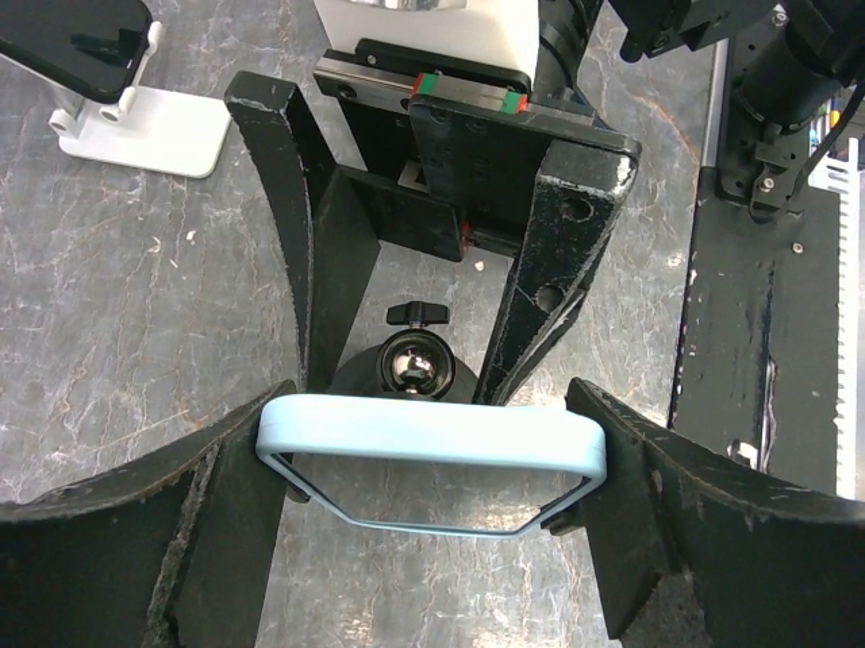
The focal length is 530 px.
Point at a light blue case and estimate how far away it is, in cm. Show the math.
Position in the image: (307, 424)
Edges: (261, 458), (605, 477)
Apparent span = sqrt((605 - 261)^2 + (477 - 458)^2) = 345 px
Physical span: about 7.1 cm
Depth = focal length * physical span / apparent span = 530 * 7.1 / 345 = 10.9 cm
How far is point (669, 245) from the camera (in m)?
0.395
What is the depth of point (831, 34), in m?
0.330
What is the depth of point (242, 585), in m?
0.102
